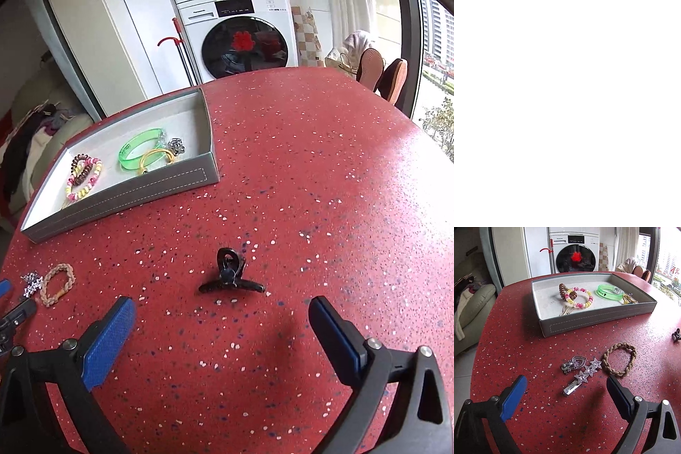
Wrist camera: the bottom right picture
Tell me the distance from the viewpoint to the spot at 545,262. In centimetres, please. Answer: 101.3 cm
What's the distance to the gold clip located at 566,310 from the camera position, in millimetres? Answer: 207 mm
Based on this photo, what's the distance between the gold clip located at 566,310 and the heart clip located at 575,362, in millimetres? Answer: 113 mm
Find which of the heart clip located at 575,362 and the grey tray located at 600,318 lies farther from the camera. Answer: the grey tray
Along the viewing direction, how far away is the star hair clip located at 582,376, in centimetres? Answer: 12.0 cm
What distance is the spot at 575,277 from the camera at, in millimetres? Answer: 303 mm
